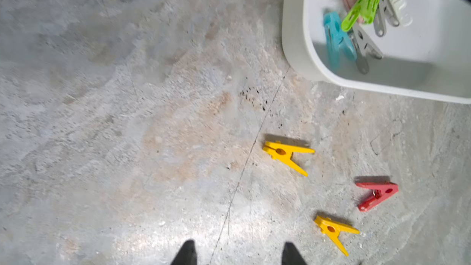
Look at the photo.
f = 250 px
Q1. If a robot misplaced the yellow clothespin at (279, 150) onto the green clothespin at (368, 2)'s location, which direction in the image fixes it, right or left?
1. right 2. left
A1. 2

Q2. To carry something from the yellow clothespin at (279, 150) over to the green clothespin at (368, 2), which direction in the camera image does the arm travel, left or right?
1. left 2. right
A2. 2

